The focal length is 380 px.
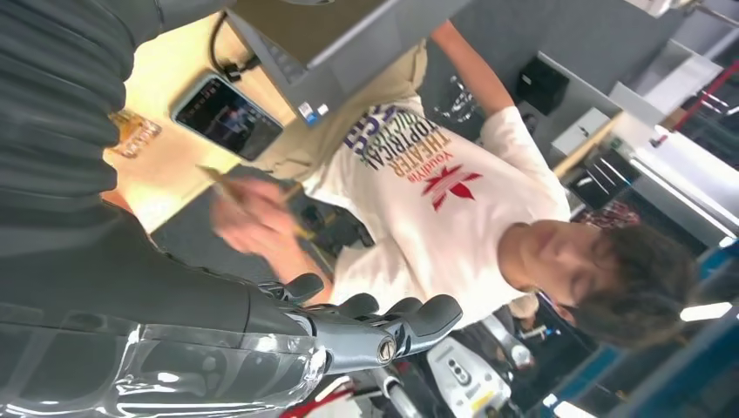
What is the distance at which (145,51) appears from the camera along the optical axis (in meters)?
0.385

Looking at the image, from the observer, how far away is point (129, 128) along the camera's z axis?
0.409m

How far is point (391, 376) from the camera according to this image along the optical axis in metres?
1.897
